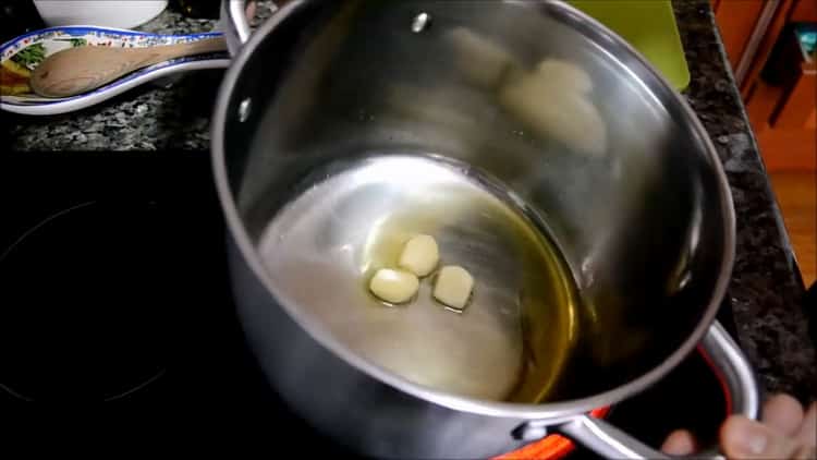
estimated depth of the wooden spoon - 104.2 centimeters.
